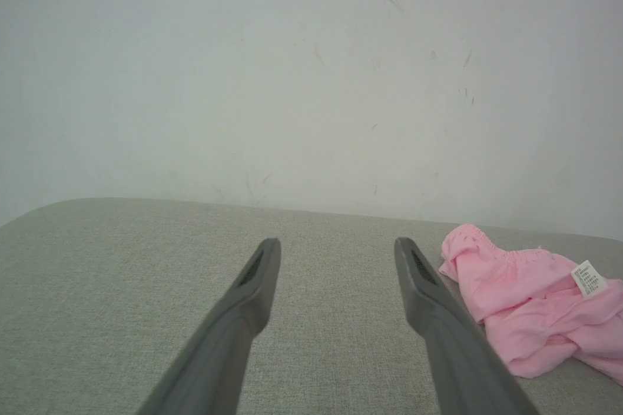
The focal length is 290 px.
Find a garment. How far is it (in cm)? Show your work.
Position in the image: (537, 306)
Edge pixels: (533, 377), (572, 261)
Size in pixels = √((572 − 533)² + (377 − 261)²) = 122 px
True size ≈ 10.7 cm
Depth = focal length × true size ÷ size in pixels = 290 × 10.7 ÷ 122 = 25.4 cm
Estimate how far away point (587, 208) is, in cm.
72.4
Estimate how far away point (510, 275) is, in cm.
26.8
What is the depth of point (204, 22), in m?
0.47
